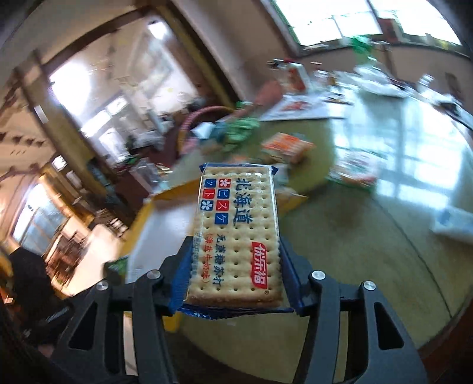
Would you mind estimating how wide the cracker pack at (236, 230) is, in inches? Roughly 2.2 inches.
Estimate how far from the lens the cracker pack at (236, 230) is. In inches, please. Roughly 4.4 inches from the viewpoint.
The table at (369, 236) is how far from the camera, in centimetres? 19.8 centimetres.
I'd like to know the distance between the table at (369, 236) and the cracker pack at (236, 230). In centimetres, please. Best guess: 20.9 centimetres.
